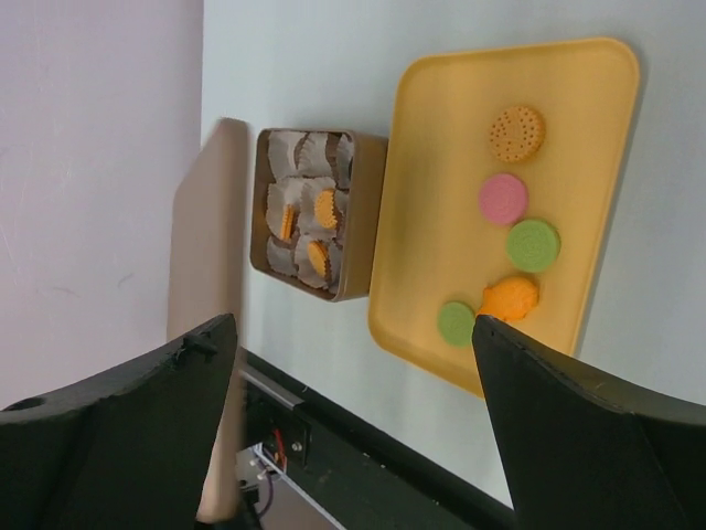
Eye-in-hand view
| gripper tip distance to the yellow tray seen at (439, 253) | 29.6cm. |
